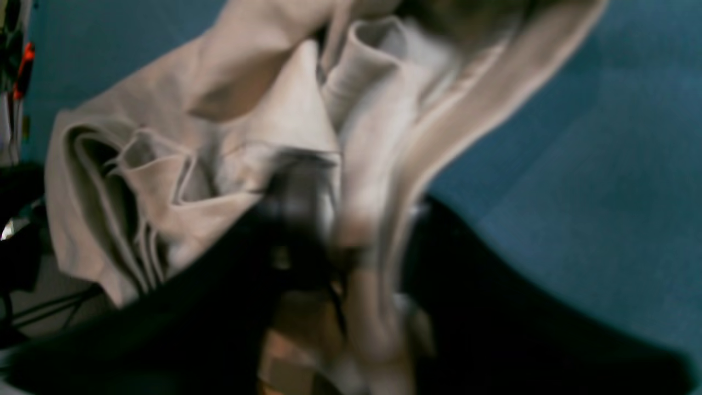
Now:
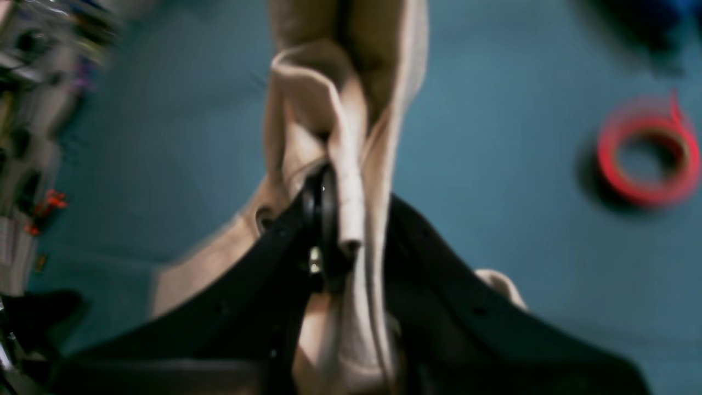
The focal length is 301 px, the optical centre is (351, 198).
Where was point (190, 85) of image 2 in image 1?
out of view
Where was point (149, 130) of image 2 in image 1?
out of view
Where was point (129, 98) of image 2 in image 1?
out of view
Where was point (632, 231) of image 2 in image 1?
out of view
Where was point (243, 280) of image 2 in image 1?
on the gripper
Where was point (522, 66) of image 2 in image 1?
out of view
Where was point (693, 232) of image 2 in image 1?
out of view
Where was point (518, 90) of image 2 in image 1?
out of view
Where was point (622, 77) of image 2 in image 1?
out of view
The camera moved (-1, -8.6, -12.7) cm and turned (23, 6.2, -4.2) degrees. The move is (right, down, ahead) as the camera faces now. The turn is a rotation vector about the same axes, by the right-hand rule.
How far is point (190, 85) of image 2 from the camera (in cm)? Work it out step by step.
Match in image 1: out of view, so can't triangulate
Depth by eye ≈ 39.8 cm
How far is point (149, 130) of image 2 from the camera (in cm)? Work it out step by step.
Match in image 1: out of view, so can't triangulate
Depth by eye ≈ 42.8 cm
